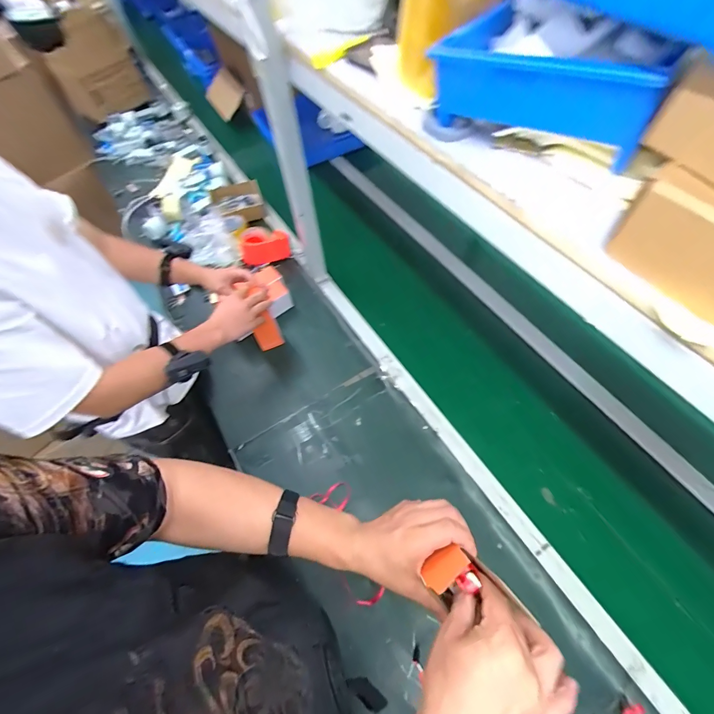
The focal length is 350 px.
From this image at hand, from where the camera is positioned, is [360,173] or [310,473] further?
[360,173]

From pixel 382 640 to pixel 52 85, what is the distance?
222.1 cm

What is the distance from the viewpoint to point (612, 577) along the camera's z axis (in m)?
0.649

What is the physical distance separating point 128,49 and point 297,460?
227.8 centimetres

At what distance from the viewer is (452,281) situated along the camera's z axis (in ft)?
3.199

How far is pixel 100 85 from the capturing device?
1.410 metres

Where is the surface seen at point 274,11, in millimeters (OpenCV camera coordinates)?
(-123, -515, 526)

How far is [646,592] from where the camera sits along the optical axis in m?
0.613

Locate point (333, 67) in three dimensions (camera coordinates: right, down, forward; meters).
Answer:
(-0.034, -0.424, 0.518)

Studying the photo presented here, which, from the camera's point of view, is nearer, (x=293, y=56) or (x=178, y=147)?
(x=293, y=56)

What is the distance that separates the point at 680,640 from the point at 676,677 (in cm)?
5.8

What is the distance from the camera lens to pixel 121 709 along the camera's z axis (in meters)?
0.199

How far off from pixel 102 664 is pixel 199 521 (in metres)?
0.186

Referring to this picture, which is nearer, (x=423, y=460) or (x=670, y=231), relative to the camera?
(x=670, y=231)

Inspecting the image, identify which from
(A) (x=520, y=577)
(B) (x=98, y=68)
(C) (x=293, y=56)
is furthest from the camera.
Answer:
(B) (x=98, y=68)

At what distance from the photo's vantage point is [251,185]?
3.964ft

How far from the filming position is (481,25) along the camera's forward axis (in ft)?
1.199

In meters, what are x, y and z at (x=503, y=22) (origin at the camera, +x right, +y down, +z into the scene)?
(0.153, -0.350, 0.370)

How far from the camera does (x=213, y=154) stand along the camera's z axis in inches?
54.93

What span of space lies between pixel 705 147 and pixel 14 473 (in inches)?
21.30

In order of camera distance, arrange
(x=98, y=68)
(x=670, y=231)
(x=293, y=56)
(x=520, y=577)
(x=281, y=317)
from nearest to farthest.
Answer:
(x=670, y=231) → (x=293, y=56) → (x=520, y=577) → (x=281, y=317) → (x=98, y=68)

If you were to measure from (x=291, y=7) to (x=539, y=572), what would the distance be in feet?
3.400

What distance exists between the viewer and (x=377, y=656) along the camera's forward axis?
23.38 inches
